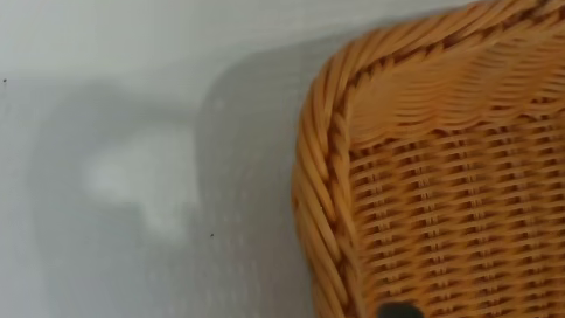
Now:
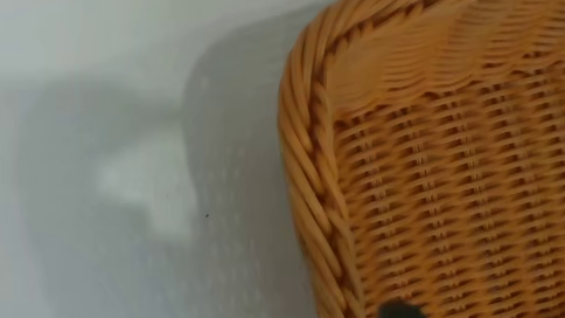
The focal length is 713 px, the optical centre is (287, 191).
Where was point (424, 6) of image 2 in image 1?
[444, 46]
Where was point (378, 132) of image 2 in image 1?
[386, 165]
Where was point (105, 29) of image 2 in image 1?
[127, 44]
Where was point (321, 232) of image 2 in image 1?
[331, 258]
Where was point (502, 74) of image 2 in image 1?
[509, 117]
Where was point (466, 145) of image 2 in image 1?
[470, 184]
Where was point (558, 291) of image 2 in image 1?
out of view
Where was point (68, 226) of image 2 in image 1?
[74, 235]
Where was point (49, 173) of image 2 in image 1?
[60, 181]
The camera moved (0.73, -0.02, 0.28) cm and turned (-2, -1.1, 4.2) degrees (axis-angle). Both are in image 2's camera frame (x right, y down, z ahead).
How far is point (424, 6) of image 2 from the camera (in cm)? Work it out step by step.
In image 1: (444, 46)
Lens distortion: small
Corrected for the turn = (444, 46) rotated by (2, 1.1, -4.2) degrees = (448, 7)
Disparity in x = 448 - 424 = 24 px
Pixels from centre = 448 - 287 = 161 px
Depth = (focal length · move right - pixels from centre · move ahead) / disparity = (713 · 0.73 - 161 · 0.28) / 24 = (520.49 - 45.08) / 24 = 475.41 / 24 = 19.8 cm
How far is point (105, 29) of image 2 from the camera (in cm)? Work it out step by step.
In image 1: (127, 44)
Lens distortion: small
Corrected for the turn = (127, 44) rotated by (2, 1.1, -4.2) degrees = (129, 30)
Disparity in x = 129 - 105 = 24 px
Pixels from centre = 129 - 287 = -158 px
Depth = (focal length · move right - pixels from centre · move ahead) / disparity = (713 · 0.73 - (-158) · 0.28) / 24 = (520.49 - (-44.24)) / 24 = 564.73 / 24 = 23.5 cm
